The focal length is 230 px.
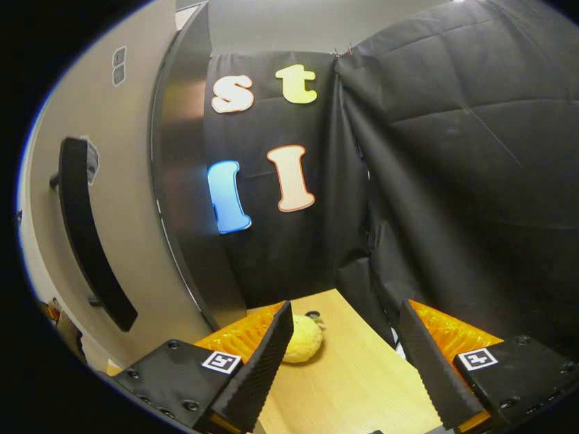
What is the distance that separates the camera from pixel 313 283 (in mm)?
1015

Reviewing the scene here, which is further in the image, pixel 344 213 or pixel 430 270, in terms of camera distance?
pixel 344 213

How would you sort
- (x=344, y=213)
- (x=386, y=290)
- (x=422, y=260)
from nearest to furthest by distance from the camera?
(x=422, y=260), (x=386, y=290), (x=344, y=213)

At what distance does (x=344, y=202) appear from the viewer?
38.32 inches

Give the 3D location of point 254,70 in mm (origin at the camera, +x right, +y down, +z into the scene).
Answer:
(-226, -773, 823)

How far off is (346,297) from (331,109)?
1062 millimetres

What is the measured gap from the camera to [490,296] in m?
0.412

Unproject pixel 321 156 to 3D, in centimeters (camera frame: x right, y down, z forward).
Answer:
(13.7, -31.2, 96.3)

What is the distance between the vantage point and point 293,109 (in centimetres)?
89.7

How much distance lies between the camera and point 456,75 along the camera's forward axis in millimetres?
348

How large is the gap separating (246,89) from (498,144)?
978mm

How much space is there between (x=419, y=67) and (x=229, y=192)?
84.1cm

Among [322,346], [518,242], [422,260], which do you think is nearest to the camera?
[518,242]

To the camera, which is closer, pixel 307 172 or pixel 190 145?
pixel 190 145

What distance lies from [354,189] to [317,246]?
0.344 metres

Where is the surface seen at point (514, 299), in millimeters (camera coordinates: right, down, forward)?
(615, 287, 331)

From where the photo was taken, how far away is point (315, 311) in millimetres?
713

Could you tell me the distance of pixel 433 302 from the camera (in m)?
0.622

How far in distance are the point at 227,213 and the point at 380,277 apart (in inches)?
28.07

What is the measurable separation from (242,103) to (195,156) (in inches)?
20.39

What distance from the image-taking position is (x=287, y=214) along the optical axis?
94.7cm

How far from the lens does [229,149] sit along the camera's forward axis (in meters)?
0.847

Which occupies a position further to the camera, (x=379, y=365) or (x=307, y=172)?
(x=307, y=172)
